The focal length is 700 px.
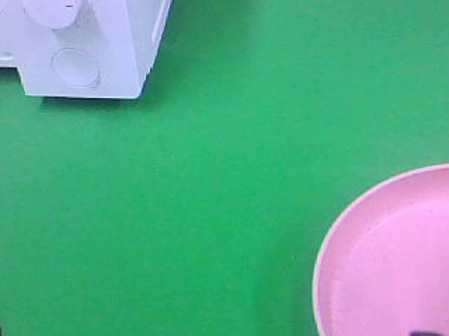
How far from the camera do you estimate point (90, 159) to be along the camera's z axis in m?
0.509

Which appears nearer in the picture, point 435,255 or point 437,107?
point 435,255

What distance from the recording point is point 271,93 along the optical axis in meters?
0.549

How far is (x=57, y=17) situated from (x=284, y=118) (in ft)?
0.587

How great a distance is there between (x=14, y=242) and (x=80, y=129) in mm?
111

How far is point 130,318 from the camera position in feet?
1.362

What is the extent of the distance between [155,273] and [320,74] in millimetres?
224

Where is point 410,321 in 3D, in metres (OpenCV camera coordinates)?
(0.106, 0.088, 0.401)

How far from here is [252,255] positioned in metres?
0.443

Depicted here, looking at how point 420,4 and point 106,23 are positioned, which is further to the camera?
point 420,4

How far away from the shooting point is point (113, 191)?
0.486 meters

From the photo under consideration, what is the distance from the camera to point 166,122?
0.532 metres

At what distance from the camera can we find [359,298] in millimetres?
411

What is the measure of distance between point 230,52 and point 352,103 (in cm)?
11.5

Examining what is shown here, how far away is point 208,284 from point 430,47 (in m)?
0.289

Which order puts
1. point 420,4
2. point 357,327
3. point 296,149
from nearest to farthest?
point 357,327 → point 296,149 → point 420,4

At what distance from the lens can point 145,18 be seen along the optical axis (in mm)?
524

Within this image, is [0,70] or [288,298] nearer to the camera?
[288,298]

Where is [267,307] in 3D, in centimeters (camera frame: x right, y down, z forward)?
(2.6, 8.3, 41.7)

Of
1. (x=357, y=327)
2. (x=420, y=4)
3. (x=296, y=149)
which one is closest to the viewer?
(x=357, y=327)

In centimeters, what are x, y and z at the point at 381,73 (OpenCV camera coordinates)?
(12.3, -7.5, 56.1)

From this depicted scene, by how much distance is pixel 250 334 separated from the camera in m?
0.405

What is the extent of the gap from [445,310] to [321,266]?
75 millimetres
